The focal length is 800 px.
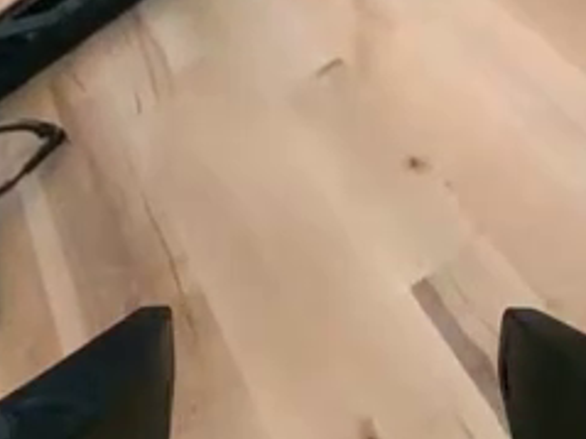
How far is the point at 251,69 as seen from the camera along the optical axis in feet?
1.62

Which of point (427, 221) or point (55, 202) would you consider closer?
point (427, 221)

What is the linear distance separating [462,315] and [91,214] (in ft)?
0.79

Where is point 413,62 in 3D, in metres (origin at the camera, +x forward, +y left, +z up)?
(0.442, -0.067, 0.088)

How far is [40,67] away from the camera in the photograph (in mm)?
585

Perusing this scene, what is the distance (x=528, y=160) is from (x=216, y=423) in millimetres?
194

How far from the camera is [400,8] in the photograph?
0.47 metres

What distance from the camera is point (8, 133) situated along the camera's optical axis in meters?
0.56

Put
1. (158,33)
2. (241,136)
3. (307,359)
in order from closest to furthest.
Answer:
1. (307,359)
2. (241,136)
3. (158,33)

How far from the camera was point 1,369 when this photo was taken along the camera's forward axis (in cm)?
45.0

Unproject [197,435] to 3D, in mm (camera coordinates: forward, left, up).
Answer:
(377, 46, -102)

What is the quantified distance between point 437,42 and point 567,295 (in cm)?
17.0

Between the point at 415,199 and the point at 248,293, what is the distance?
0.317 ft

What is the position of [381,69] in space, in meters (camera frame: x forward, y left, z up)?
(0.449, -0.050, 0.085)

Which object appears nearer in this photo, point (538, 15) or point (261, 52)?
point (538, 15)

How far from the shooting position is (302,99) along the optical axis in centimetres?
46.3

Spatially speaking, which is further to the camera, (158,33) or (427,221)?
(158,33)

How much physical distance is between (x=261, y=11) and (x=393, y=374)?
0.891 ft

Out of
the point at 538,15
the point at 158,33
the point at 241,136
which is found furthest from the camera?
the point at 158,33

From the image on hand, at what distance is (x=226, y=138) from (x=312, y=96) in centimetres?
5.7

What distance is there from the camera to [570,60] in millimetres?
400

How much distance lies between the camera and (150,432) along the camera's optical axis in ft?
0.29

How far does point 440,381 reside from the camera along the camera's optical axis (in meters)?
0.34
